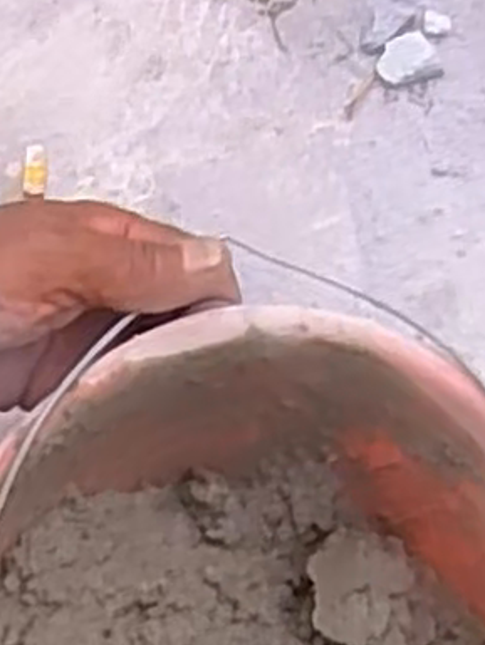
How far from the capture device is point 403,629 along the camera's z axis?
46.8 centimetres

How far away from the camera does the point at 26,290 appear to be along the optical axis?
0.41 m

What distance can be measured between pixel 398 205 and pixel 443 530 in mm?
200

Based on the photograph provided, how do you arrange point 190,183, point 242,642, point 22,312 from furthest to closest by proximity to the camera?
point 190,183, point 242,642, point 22,312

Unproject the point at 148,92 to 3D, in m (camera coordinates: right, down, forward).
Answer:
(-0.054, -0.132, 0.665)

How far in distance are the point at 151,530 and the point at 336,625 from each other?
0.08 m

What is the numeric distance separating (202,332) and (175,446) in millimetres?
67

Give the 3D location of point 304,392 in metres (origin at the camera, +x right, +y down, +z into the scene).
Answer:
(0.025, 0.027, 0.472)

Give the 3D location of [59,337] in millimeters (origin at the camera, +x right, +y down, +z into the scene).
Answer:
(-69, 5, 449)

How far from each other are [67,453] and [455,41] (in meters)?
0.38

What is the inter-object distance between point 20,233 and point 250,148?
0.854ft

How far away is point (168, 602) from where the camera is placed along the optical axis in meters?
0.46

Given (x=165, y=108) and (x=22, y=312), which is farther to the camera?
(x=165, y=108)

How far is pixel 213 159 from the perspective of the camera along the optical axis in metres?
0.65

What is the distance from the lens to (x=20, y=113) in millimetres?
657

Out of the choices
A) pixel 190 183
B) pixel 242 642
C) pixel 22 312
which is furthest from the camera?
pixel 190 183

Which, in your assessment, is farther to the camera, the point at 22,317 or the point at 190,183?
the point at 190,183

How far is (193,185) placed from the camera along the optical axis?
0.64m

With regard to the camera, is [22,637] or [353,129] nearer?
[22,637]

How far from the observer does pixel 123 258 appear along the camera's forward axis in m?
0.42

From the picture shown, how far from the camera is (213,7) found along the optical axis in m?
0.69

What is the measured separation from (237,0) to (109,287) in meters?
0.33

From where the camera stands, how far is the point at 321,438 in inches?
19.50
